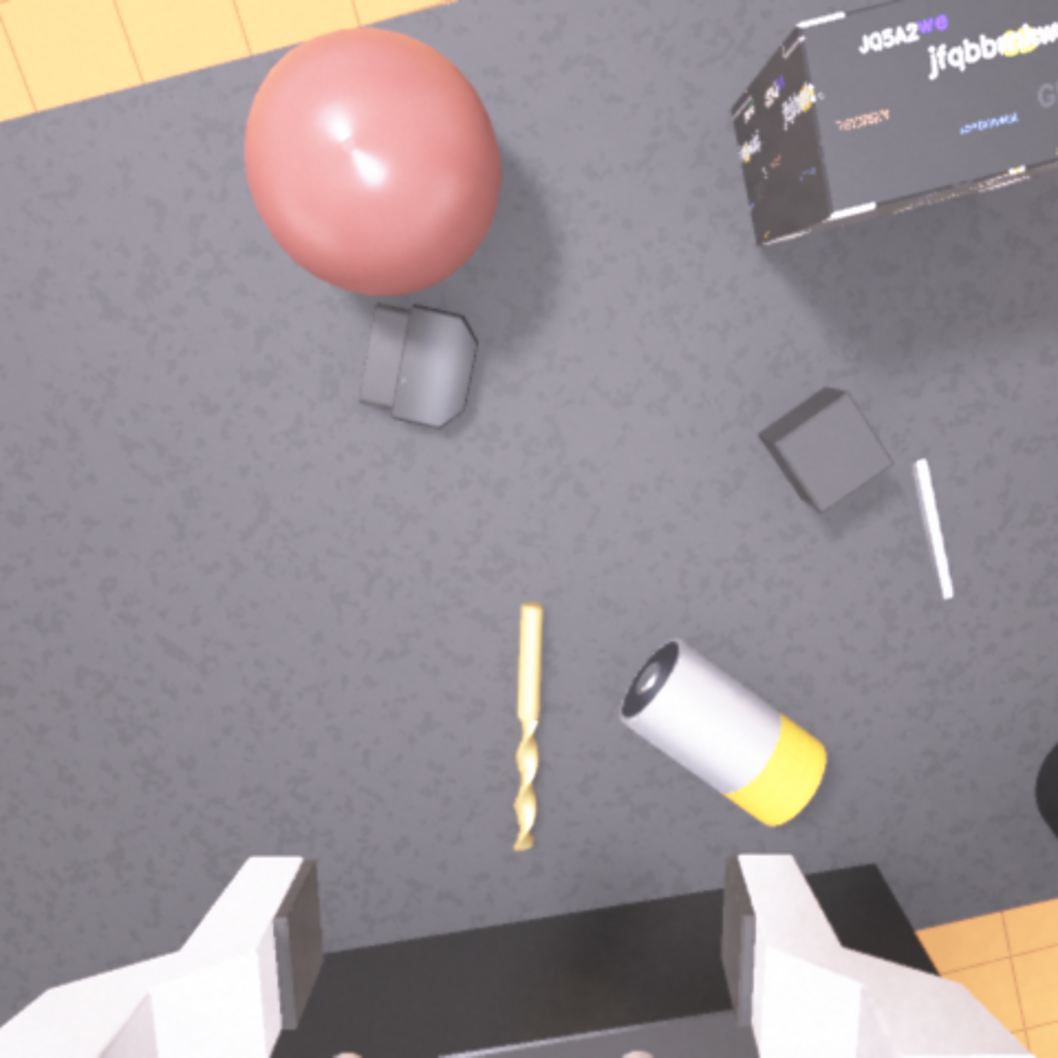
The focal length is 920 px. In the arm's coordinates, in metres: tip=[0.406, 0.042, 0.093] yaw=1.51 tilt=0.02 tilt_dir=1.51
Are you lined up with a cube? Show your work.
Cube: at (825, 448)
Where the gripper would land: (540, 636)
Gap right in the picture ~ 0.086 m
Gap up in the picture ~ 0.065 m
Picture right, in the arm's axes = (cos(yaw), sin(yaw)) = (cos(1.51), sin(1.51)) = (0.061, 0.998)
Picture up, in the arm's axes = (-sin(yaw), cos(yaw)) = (-0.998, 0.061)
Move = gap right * picture right + gap up * picture up = 0.086 * (0.061, 0.998) + 0.065 * (-0.998, 0.061) = (-0.060, 0.090) m
Goal = tip + move = (0.406, 0.042) + (-0.060, 0.090) = (0.346, 0.132) m
Distance to move = sqrt((-0.060)**2 + 0.090**2) = 0.108 m
Lined up (within 0.02 m)? 0.108 >= 0.02, so no
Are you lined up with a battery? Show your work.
Battery: at (724, 732)
Where the gripper would land: (540, 636)
Gap right in the picture ~ 0.058 m
Gap up in the picture ~ -0.024 m
Picture right, in the arm's axes = (cos(yaw), sin(yaw)) = (cos(1.51), sin(1.51)) = (0.061, 0.998)
Picture up, in the arm's axes = (-sin(yaw), cos(yaw)) = (-0.998, 0.061)
Move = gap right * picture right + gap up * picture up = 0.058 * (0.061, 0.998) + (-0.024) * (-0.998, 0.061) = (0.027, 0.056) m
Goal = tip + move = (0.406, 0.042) + (0.027, 0.056) = (0.433, 0.098) m
Distance to move = sqrt(0.027**2 + 0.056**2) = 0.062 m
Lined up (within 0.02 m)? 0.062 >= 0.02, so no
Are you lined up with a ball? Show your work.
Ball: at (373, 162)
Where the gripper would land: (540, 636)
Gap right in the picture ~ -0.036 m
Gap up in the picture ~ 0.139 m
Picture right, in the arm's axes = (cos(yaw), sin(yaw)) = (cos(1.51), sin(1.51)) = (0.061, 0.998)
Picture up, in the arm's axes = (-sin(yaw), cos(yaw)) = (-0.998, 0.061)
Move = gap right * picture right + gap up * picture up = -0.036 * (0.061, 0.998) + 0.139 * (-0.998, 0.061) = (-0.141, -0.027) m
Goal = tip + move = (0.406, 0.042) + (-0.141, -0.027) = (0.265, 0.015) m
Distance to move = sqrt((-0.141)**2 + (-0.027)**2) = 0.144 m
Lined up (within 0.02 m)? 0.144 >= 0.02, so no
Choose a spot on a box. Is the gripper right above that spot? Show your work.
Box: at (933, 106)
Where the gripper would land: (540, 636)
Gap right in the picture ~ 0.090 m
Gap up in the picture ~ 0.149 m
Picture right, in the arm's axes = (cos(yaw), sin(yaw)) = (cos(1.51), sin(1.51)) = (0.061, 0.998)
Picture up, in the arm's axes = (-sin(yaw), cos(yaw)) = (-0.998, 0.061)
Move = gap right * picture right + gap up * picture up = 0.090 * (0.061, 0.998) + 0.149 * (-0.998, 0.061) = (-0.143, 0.099) m
Goal = tip + move = (0.406, 0.042) + (-0.143, 0.099) = (0.263, 0.141) m
Distance to move = sqrt((-0.143)**2 + 0.099**2) = 0.174 m
Lined up (within 0.02 m)? 0.174 >= 0.02, so no
